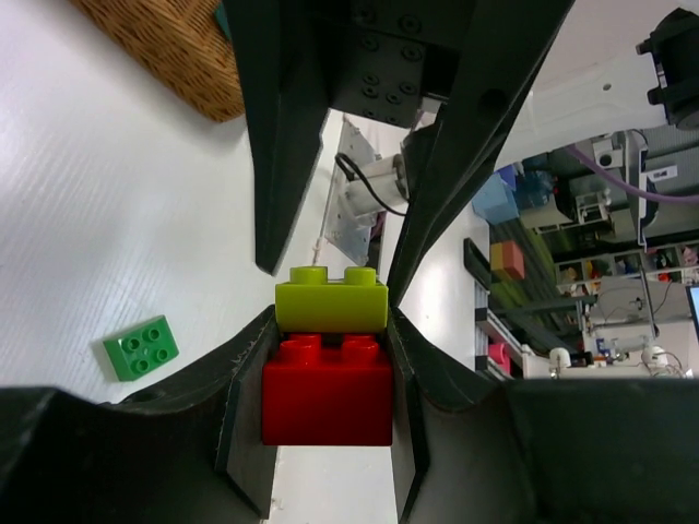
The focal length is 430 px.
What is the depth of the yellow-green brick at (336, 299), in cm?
12.2
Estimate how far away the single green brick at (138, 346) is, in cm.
30.2
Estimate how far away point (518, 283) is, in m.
3.673
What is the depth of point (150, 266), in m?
0.331
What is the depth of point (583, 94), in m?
0.398
